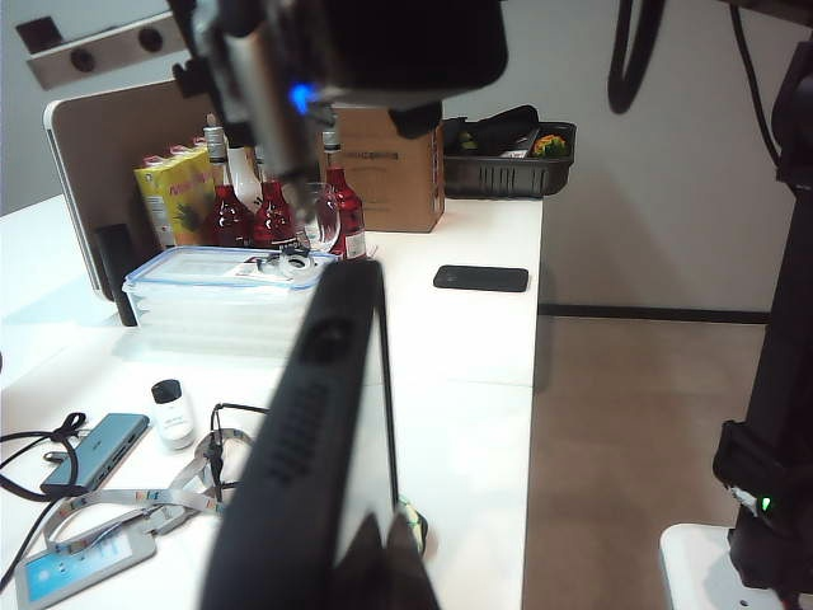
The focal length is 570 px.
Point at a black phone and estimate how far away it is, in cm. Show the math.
Position in the image: (452, 276)
Endpoints: (435, 276), (527, 280)
Apparent span = √((527 − 435)² + (280 − 276)²) = 92 px
True span ≈ 16.4 cm
Depth = focal length × true span / apparent span = 570 × 16.4 / 92 = 101.6 cm
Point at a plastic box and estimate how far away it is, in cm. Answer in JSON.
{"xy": [191, 301], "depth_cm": 80.9}
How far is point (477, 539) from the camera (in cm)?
52.9
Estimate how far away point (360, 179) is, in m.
1.255
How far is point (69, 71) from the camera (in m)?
0.161
